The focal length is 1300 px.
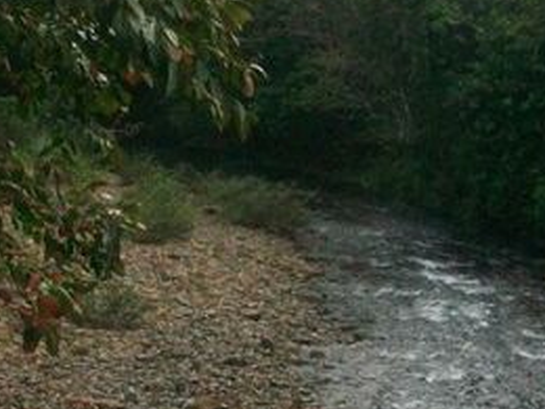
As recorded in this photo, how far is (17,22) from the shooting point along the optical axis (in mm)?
5097

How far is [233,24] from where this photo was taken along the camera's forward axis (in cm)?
532

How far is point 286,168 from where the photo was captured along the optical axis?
1299 inches

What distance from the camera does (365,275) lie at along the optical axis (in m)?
18.6

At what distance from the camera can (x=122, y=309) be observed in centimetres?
1307

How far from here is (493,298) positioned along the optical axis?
16988mm

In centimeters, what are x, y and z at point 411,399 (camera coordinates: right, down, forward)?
(124, 175, 1154)

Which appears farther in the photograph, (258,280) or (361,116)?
(361,116)

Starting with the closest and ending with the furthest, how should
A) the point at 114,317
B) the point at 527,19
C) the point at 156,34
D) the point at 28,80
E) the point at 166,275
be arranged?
the point at 156,34, the point at 28,80, the point at 114,317, the point at 166,275, the point at 527,19

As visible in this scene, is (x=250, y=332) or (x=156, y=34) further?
(x=250, y=332)

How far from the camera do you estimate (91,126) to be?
206 inches

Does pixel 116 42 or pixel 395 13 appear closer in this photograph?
pixel 116 42

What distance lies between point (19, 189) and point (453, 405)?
7.15m

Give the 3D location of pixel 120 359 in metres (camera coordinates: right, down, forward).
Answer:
(-1.35, 1.39, 11.79)

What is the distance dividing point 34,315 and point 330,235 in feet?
59.5

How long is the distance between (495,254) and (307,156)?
13.6 m

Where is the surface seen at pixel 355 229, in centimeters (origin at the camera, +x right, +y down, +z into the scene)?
(150, 46, 2352)

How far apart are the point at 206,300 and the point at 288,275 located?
311 cm

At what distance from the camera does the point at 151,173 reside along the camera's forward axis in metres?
23.1

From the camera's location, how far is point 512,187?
24.0 metres

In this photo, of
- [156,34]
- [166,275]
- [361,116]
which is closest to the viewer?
[156,34]

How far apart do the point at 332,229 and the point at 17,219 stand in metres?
18.6

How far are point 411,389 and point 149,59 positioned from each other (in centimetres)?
784
